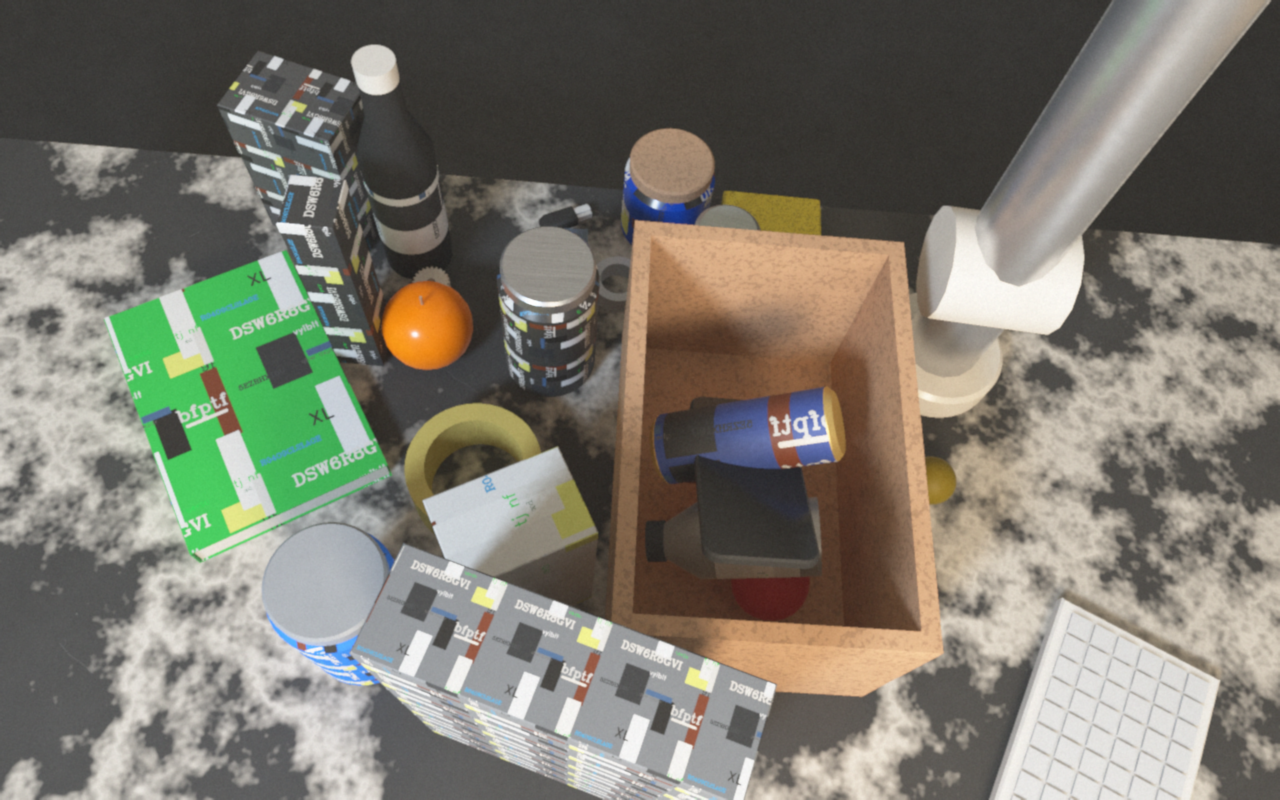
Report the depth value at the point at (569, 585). Its depth is about 663 millimeters.
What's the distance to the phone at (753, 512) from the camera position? Looks like 625 millimeters.
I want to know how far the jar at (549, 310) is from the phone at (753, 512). About 206 millimeters apart.
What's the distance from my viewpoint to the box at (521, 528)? 578 millimeters.
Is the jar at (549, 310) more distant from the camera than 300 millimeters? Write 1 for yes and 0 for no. 1
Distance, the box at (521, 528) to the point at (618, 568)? Looks like 66 millimeters.
